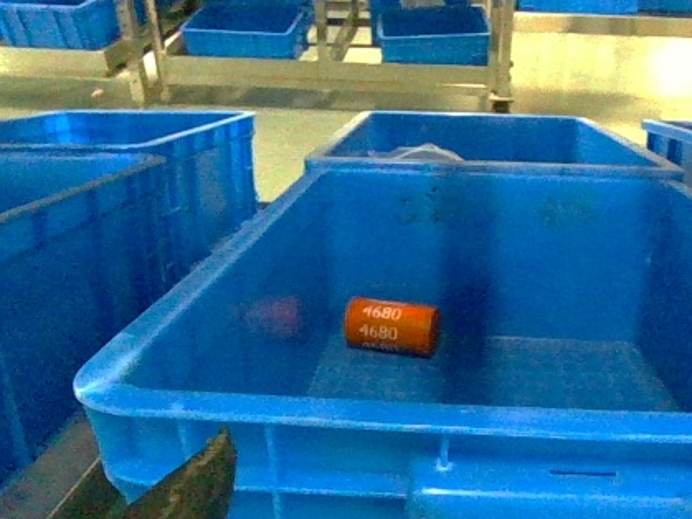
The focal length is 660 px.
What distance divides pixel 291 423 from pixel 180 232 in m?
0.632

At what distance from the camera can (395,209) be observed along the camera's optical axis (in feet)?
1.975

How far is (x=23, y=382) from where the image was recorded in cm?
44.8

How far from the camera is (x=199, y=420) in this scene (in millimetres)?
204

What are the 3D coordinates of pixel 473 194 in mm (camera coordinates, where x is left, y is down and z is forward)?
(-114, -58, 590)

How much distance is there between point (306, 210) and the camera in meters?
0.528

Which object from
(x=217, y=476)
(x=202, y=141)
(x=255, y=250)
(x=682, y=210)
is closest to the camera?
(x=217, y=476)

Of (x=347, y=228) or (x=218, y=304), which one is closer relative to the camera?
(x=218, y=304)

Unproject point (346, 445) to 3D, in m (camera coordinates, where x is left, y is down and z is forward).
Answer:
(0.000, 0.056, 0.198)

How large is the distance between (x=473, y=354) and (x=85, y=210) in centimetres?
33.6

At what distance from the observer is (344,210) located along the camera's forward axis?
609 millimetres

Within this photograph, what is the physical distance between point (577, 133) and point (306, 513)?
0.928 m

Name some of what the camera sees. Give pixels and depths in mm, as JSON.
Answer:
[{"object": "small orange plastic cap", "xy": [392, 328], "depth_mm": 580}]

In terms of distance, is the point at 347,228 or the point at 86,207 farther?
the point at 347,228

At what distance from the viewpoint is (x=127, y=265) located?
1.958ft

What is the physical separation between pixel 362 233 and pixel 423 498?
17.06 inches

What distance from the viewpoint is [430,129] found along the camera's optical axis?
105.3 cm

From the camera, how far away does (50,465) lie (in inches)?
16.84
